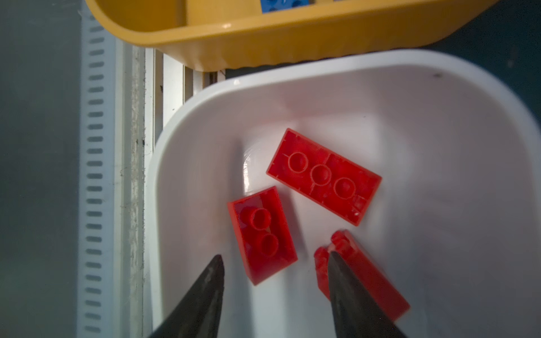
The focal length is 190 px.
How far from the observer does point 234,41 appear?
0.099 metres

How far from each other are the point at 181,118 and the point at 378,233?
0.465 feet

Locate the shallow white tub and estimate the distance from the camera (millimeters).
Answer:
(351, 62), 78 millimeters

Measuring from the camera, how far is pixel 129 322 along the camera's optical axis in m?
0.168

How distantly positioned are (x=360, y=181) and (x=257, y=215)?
68 millimetres

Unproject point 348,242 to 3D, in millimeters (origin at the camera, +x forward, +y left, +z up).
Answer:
(120, -49, -52)

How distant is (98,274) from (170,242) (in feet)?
0.473

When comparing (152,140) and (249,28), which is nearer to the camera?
(249,28)

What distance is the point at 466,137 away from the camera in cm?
8.6

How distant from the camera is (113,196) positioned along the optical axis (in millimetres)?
175

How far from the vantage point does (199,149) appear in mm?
113

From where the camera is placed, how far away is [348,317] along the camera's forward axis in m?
0.074

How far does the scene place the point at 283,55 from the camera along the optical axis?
12.1 cm

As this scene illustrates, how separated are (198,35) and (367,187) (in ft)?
0.392

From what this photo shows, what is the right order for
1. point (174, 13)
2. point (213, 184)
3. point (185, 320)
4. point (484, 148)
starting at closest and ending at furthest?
point (185, 320), point (484, 148), point (213, 184), point (174, 13)

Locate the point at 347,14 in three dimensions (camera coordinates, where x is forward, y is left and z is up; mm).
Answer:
(80, -32, 56)

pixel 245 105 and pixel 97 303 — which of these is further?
pixel 97 303

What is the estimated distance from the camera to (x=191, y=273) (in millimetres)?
112
